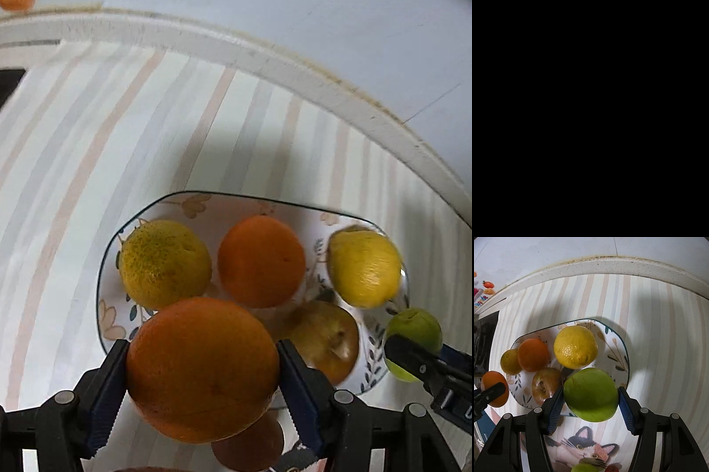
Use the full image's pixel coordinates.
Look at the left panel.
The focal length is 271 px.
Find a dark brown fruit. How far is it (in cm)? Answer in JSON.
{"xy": [249, 448], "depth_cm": 15.6}
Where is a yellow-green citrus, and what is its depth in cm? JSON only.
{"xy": [162, 262], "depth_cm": 14.3}
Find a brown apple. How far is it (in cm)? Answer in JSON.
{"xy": [326, 340], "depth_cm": 15.3}
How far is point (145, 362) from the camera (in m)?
0.085
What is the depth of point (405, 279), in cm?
21.0
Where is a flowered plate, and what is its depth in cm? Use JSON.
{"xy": [112, 321], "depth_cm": 17.5}
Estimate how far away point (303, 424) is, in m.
0.070
